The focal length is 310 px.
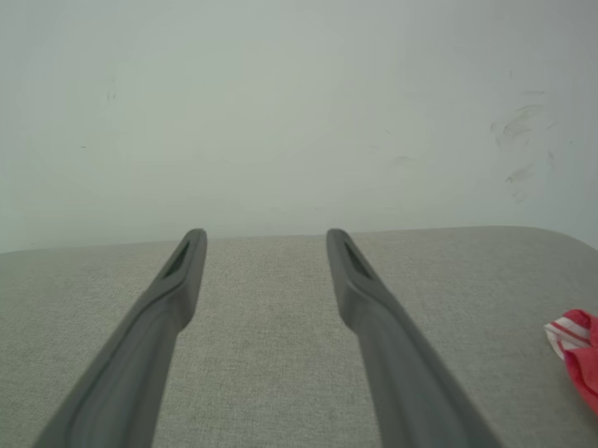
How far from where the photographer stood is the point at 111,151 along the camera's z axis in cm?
61.3

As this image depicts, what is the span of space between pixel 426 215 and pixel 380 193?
0.350ft

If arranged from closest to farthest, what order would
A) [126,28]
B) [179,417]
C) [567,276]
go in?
[179,417], [567,276], [126,28]

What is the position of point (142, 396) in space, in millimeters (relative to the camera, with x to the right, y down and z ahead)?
(-31, 34, 57)

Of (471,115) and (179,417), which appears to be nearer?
(179,417)

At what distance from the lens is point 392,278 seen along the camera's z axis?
365 millimetres

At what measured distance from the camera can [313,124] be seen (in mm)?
576

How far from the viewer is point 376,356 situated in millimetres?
76

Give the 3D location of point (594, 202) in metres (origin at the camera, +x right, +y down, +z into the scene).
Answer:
(0.559, -0.041, 0.618)

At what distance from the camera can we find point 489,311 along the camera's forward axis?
0.311 metres

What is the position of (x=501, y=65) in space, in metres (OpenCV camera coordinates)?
(0.328, -0.260, 0.520)

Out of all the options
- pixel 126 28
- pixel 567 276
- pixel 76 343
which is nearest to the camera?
pixel 76 343

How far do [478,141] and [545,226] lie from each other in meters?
0.236

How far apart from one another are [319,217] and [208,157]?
26.5cm

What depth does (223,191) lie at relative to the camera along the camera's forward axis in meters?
0.642

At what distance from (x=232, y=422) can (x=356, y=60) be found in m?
0.543

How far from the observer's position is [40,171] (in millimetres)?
642

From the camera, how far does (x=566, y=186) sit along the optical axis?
0.609m

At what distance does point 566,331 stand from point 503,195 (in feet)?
1.413

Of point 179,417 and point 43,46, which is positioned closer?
point 179,417

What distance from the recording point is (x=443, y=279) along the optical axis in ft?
1.182

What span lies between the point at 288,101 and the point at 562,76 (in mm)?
451
